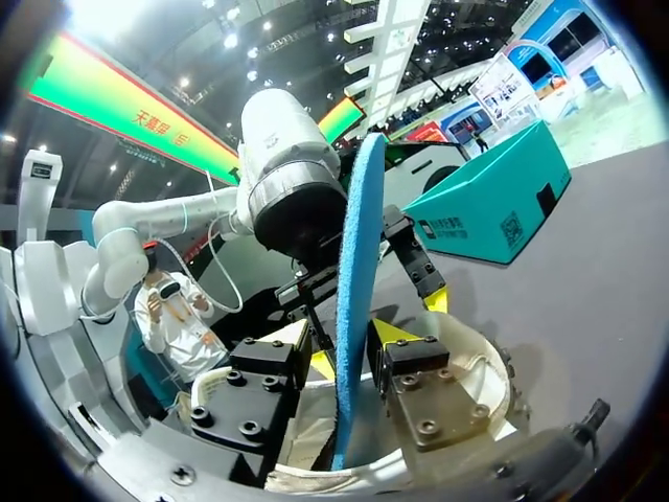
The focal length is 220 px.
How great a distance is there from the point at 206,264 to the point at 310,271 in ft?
10.054

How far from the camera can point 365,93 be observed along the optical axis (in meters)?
6.516

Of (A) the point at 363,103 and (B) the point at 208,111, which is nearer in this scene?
(B) the point at 208,111

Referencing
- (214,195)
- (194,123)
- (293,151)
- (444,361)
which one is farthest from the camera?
(194,123)

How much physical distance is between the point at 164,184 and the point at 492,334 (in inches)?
278.60

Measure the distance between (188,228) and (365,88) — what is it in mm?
7806

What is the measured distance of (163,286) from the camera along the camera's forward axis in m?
0.969

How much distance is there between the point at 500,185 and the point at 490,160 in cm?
34.3

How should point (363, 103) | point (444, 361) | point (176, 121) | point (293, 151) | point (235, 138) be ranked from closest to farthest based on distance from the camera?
point (444, 361), point (293, 151), point (176, 121), point (235, 138), point (363, 103)

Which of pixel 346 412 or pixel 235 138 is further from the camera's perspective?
pixel 235 138

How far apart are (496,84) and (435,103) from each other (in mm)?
2682

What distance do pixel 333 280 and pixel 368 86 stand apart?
8.033m

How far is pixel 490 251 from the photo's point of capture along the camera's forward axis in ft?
0.971

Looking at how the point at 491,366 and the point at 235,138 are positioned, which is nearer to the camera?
the point at 491,366

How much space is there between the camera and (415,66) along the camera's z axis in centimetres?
584.2

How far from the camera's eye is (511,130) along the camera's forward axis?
4.197 m

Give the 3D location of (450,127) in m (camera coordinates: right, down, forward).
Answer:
(3.689, -3.804, 6.038)

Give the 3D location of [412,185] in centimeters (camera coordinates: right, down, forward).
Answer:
(88.6, -67.4, 254.1)

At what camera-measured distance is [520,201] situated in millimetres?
257

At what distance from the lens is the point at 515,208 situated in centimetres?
25.8

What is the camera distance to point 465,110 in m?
5.677

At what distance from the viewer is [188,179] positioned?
5.320m

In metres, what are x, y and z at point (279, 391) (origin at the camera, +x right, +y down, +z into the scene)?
(-0.020, 0.051, 0.060)
